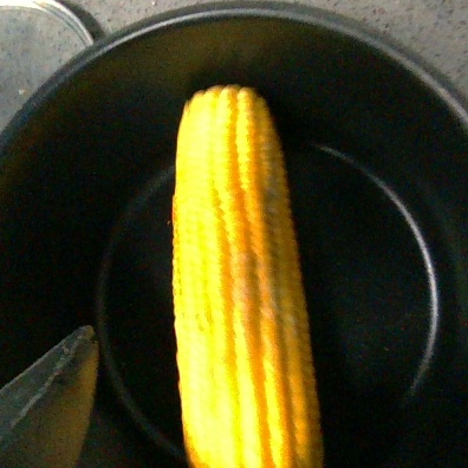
Where do I need to move, side to side and up and down, to be pointing at the corn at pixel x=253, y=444? Give it in inches.
Answer:
left 0.2, then down 2.3
The pot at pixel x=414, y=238 sideways from the fingers: how far? Give it in inches.
Answer:
right 2.4
How far in the gripper's pointing direction does the corn lie beyond the fingertips? Give it in inches. Just the number.
Answer:
0.6
left/right + up/down from the gripper axis to the lid at pixel x=10, y=37
Give it in inches.
Answer:
left 5.6, then up 1.3
